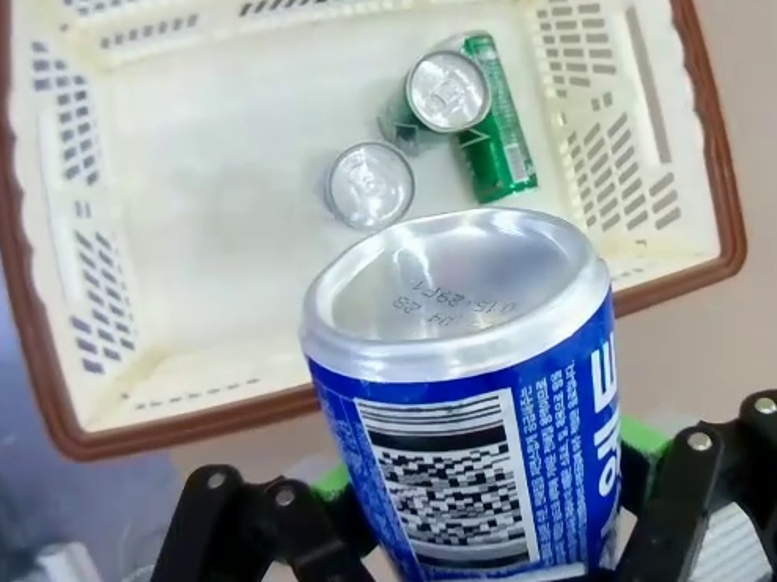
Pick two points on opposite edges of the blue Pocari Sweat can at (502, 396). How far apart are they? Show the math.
Physical span ≈ 5.2 cm
Opposite edges: (324, 409), (616, 388)
Span in pixels = √((616 - 324)² + (409 - 388)²) = 293 px
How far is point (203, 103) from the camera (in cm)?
40.3
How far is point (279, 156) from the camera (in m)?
0.422
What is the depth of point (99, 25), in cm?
29.6
